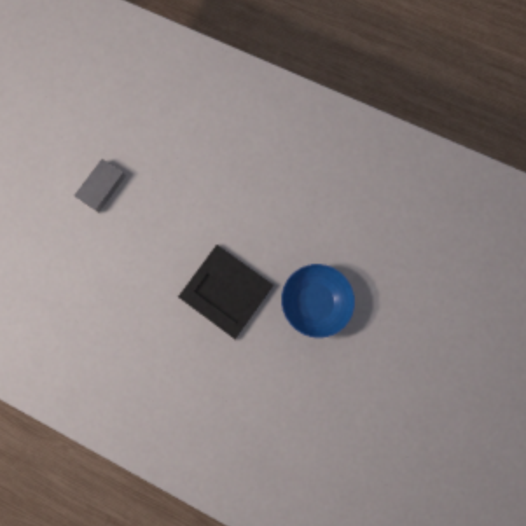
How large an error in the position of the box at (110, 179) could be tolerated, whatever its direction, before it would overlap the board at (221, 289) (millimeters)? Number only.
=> 173
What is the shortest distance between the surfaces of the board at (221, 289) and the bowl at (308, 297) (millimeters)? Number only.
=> 20
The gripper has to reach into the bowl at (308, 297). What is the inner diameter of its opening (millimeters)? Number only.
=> 98
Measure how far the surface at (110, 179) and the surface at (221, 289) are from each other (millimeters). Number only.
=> 231
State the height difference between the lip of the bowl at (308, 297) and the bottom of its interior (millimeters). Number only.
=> 28
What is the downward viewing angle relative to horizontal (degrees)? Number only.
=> 82
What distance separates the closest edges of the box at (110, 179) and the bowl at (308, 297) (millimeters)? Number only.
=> 289
